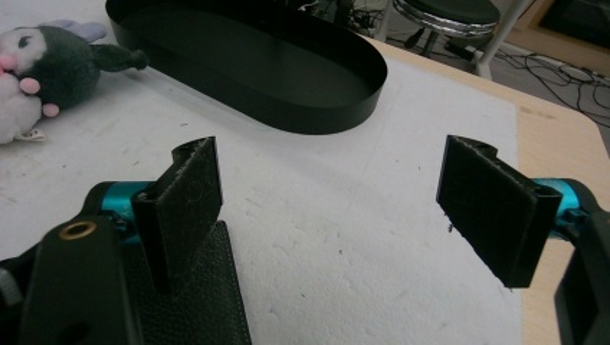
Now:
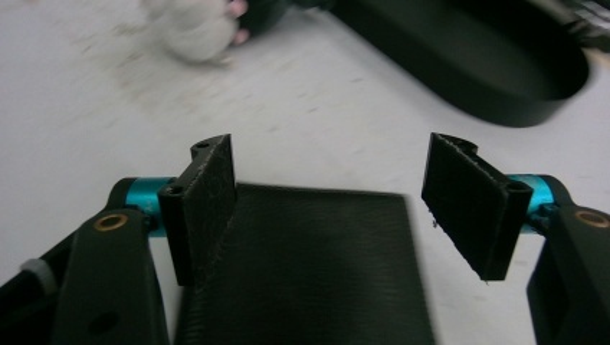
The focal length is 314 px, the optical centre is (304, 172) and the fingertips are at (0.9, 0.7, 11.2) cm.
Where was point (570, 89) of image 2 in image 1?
[377, 84]
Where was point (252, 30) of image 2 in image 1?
[61, 102]
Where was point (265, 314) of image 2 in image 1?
out of view
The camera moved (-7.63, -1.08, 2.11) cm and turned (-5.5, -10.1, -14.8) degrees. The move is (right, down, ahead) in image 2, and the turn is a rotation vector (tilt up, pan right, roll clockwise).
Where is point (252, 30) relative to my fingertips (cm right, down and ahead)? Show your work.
Match in image 1: (61, 102)
Lens distortion: small
Without the rotation = (61, 102) rotated by (5.5, 10.1, 14.8) degrees = (160, 30)
Parallax in x = 160 - 252 = -92 px
Pixels from centre = 160 - 304 = -144 px
Depth = (focal length * move right - pixels from centre * move ahead) / parallax = (314 * (-7.63) - (-144) * 2.11) / (-92) = (-2395.82 - (-303.84)) / (-92) = -2091.98 / (-92) = 22.7 cm
Right of the camera = (x - centre x) * depth / focal length = (252 - 304) * 22.7 / 314 = -3.8 cm
Down from the camera = (y - centre y) * depth / focal length = (30 - 172) * 22.7 / 314 = -10.3 cm
From the fingertips = (right, down, depth) - fingertips = (-3.8, -10.3, 22.7) - (0.9, 0.7, 11.2) = (-4.7, -11.0, 11.5) cm
Is that point where the fingertips would close? no
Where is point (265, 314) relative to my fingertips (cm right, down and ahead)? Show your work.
Match in image 1: out of view, so can't triangulate
Depth: about 13.7 cm
Right of the camera = (x - centre x) * depth / focal length = (265 - 304) * 13.7 / 314 = -1.7 cm
Down from the camera = (y - centre y) * depth / focal length = (314 - 172) * 13.7 / 314 = 6.2 cm
From the fingertips = (right, down, depth) - fingertips = (-1.7, 6.2, 13.7) - (0.9, 0.7, 11.2) = (-2.6, 5.5, 2.5) cm
Is that point where the fingertips would close? no
